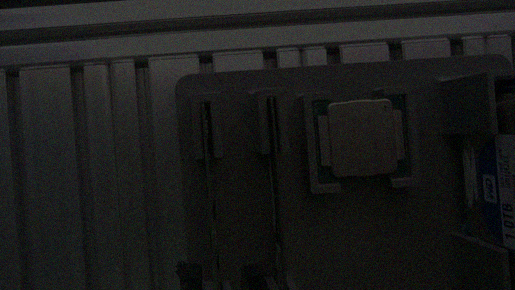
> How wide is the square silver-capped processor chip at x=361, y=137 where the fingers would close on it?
roughly 0.039m
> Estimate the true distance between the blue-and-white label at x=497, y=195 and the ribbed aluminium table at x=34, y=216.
roughly 0.262m
